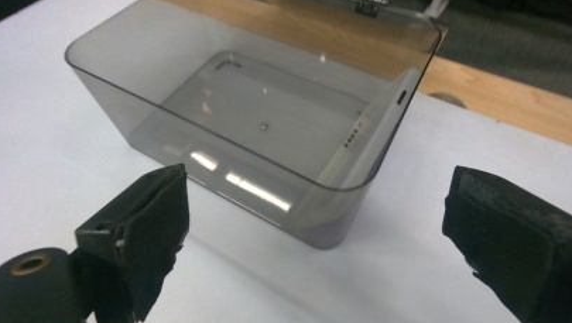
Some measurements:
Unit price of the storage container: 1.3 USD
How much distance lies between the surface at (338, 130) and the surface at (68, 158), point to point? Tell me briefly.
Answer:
Close to 25.5cm.
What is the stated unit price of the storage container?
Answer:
1.3 USD
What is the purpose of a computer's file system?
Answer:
A file system organises how data is stored on and retrieved from a storage device.
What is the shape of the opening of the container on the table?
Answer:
The opening is roughly rectangular with rounded corners.
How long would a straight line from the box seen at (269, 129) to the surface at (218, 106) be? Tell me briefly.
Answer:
Straight line: 6.2cm.
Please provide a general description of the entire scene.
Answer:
A transparent, grey-tinted container without contents rests on a white surface. Two dark gripper fingers enter the view from the lower left and the right. A strip of light wood-coloured material and a darker area are visible towards the top right.
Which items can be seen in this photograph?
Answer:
The photograph shows a clear grey-tinted container, a white surface, two dark gripper fingers and a wood-coloured strip.
